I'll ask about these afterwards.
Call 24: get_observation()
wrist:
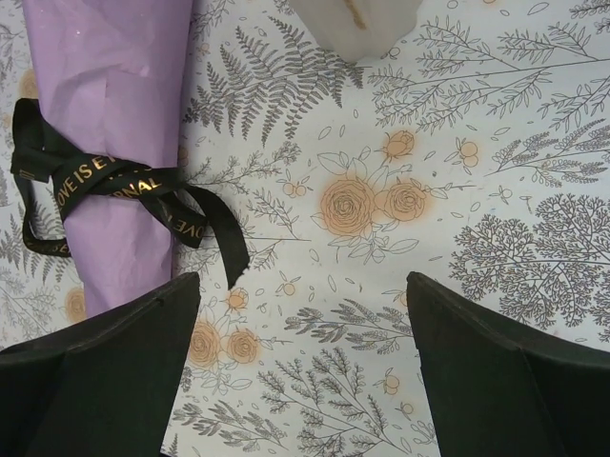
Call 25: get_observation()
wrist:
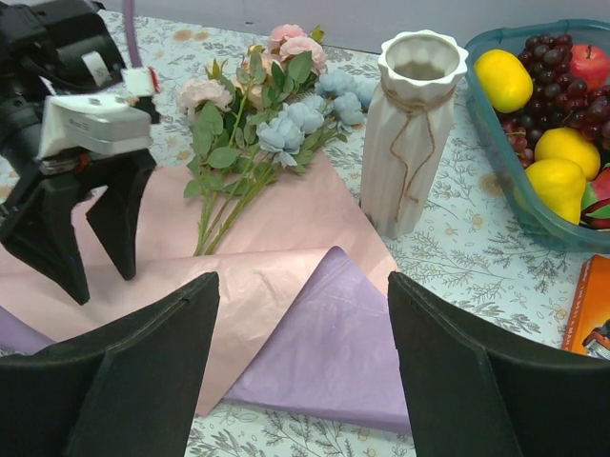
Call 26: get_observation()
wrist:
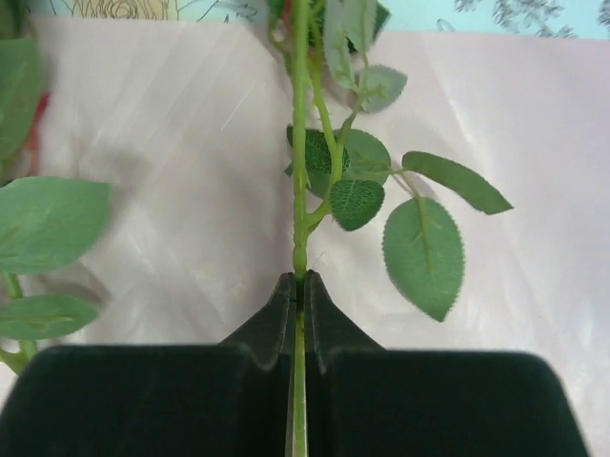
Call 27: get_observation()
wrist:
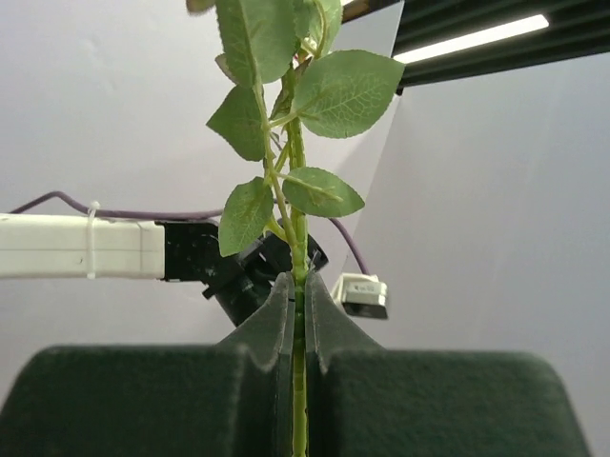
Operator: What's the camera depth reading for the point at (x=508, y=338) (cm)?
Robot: Approx. 60.3 cm.
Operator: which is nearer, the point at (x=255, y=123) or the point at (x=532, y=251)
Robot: The point at (x=255, y=123).
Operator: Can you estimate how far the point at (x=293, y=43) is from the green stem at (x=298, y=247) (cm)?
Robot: Approx. 6.6 cm.
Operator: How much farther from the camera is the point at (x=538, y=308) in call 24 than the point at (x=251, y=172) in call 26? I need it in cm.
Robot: 7.0 cm.
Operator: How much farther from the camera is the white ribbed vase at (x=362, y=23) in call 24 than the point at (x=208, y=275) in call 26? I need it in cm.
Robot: 4.7 cm.
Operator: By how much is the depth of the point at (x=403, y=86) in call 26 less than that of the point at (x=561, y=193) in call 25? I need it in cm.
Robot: 26.4 cm.
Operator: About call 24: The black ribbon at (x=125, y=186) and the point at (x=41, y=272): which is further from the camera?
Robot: The point at (x=41, y=272).
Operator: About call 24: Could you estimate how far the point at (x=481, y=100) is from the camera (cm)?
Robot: Approx. 23.8 cm.
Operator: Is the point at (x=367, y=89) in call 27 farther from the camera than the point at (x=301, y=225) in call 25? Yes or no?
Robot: No.
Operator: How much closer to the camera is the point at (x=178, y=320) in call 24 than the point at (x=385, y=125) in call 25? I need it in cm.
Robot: 20.7 cm.
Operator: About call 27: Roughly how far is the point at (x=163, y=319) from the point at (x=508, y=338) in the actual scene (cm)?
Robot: Approx. 64.0 cm.
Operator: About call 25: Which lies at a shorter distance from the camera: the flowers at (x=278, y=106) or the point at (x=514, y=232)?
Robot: The point at (x=514, y=232).
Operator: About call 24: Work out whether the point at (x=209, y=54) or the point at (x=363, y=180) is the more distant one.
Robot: The point at (x=209, y=54).
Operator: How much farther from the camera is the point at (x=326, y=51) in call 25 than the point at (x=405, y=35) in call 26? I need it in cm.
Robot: 53.0 cm.
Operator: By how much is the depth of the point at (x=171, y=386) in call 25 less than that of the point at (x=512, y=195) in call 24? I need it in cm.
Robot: 13.4 cm.
